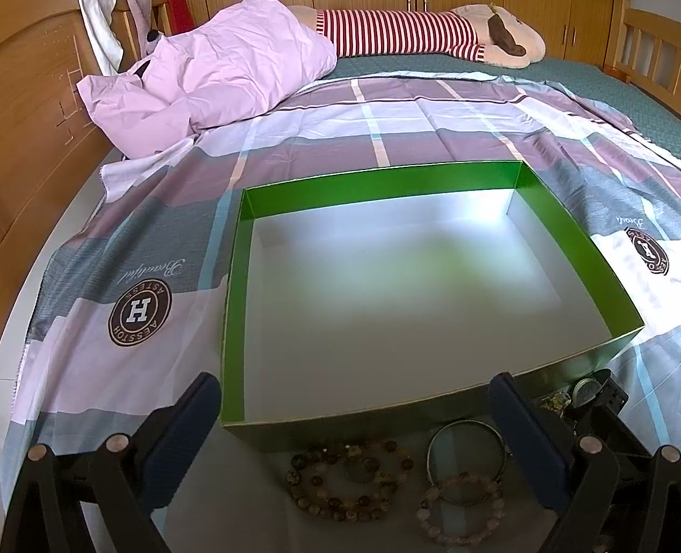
greater camera distance (the point at (513, 154), the point at (339, 39)): the point at (339, 39)
depth reading for the point at (242, 330): 22 cm
the point at (339, 39) to the point at (422, 68) dist: 27 cm
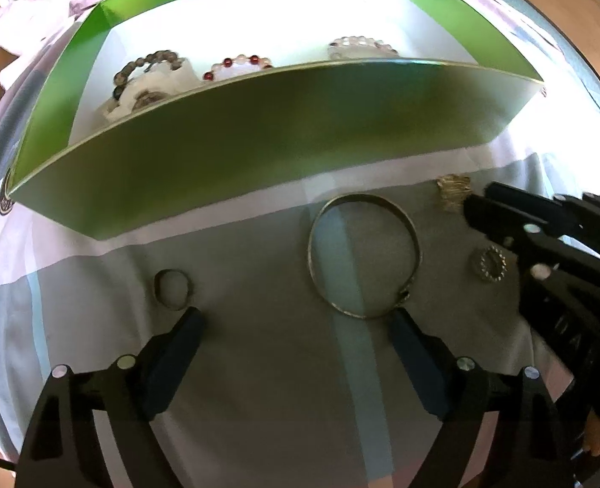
greater camera distance (the point at (143, 368), the point at (224, 199)): the point at (224, 199)
depth reading for the point at (175, 235): 12 cm
the point at (96, 119) to the point at (175, 235) dist: 10 cm
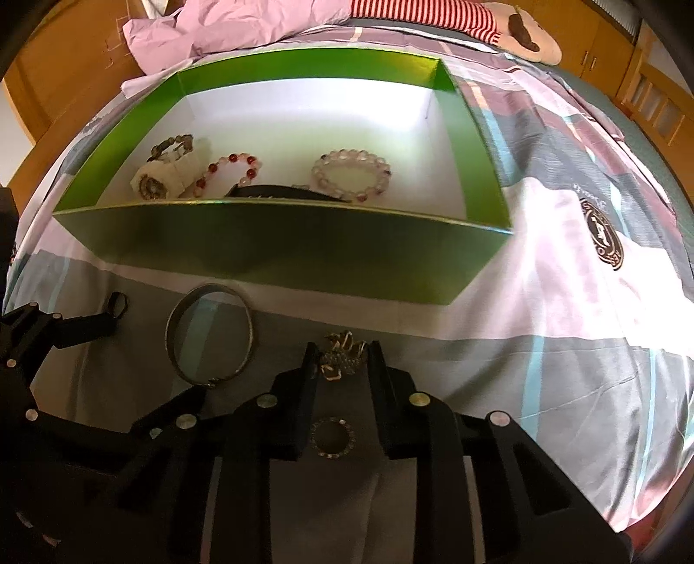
greater camera distance (the point at (161, 398), the point at (368, 103)): the point at (368, 103)
depth reading for the point at (562, 313): 14 cm
the point at (368, 103) to the point at (174, 332) dist: 26 cm
